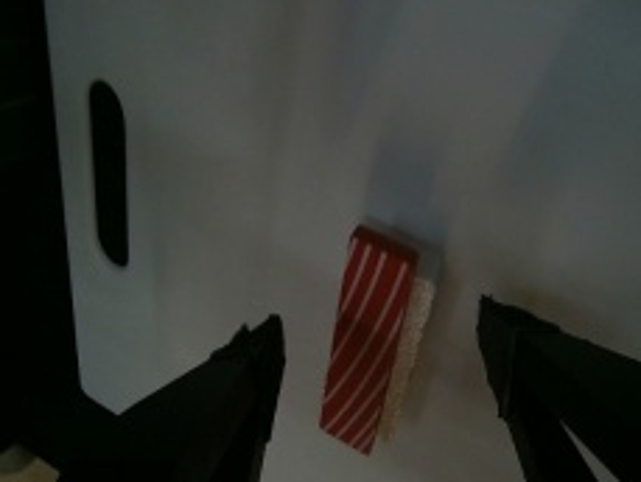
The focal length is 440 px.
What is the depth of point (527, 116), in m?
0.171
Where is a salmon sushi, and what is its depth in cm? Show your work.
Pixel: (379, 334)
Edges: (334, 333), (414, 349)
Size in pixels = √((414 − 334)² + (349 − 333)²) = 82 px
Physical size ≈ 3.6 cm
Distance = focal length × physical size ÷ size in pixels = 440 × 3.6 ÷ 82 = 19.3 cm
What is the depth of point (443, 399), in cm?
22.6
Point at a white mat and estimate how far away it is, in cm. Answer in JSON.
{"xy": [558, 116], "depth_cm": 16.7}
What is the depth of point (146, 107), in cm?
22.7
